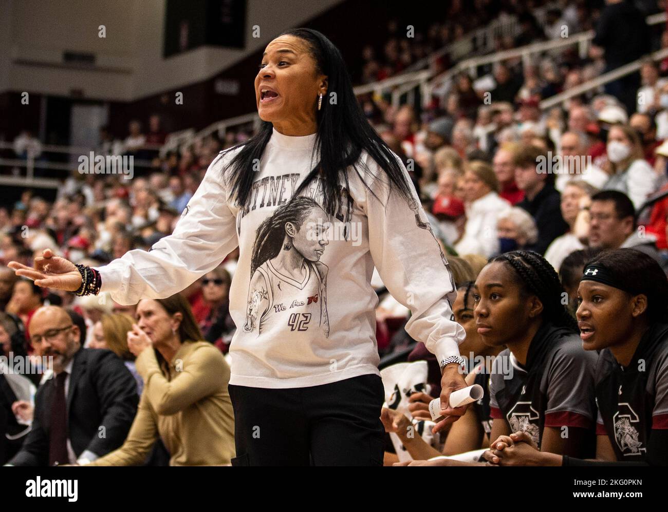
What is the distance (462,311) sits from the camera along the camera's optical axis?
3221mm

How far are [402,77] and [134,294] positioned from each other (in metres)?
11.0

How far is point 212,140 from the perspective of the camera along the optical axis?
47.5ft

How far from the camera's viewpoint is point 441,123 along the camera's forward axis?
9.39 meters

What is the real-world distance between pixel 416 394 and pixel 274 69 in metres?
1.08

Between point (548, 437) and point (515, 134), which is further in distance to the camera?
point (515, 134)

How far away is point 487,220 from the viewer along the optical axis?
18.9 feet

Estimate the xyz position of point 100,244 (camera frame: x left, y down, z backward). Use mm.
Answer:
(2188, -106, -8867)

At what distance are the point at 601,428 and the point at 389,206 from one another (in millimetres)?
970

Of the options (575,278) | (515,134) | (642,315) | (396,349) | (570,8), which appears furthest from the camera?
(570,8)

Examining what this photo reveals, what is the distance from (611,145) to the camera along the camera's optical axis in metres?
5.92

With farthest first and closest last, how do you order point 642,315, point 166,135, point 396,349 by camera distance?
point 166,135 → point 396,349 → point 642,315

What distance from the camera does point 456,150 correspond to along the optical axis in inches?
325

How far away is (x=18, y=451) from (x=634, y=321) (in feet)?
10.0

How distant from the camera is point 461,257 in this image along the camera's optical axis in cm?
380

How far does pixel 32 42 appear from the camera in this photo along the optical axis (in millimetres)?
18484

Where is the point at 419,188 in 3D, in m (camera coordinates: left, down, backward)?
(-0.44, -0.35, -4.91)

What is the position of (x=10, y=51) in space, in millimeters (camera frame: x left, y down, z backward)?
(6283, -3966, -18312)

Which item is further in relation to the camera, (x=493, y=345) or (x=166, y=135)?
(x=166, y=135)

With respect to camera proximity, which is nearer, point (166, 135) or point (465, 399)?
point (465, 399)

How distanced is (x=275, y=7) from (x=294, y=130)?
1496cm

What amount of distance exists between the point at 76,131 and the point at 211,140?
589 centimetres

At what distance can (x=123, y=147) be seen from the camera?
17188 millimetres
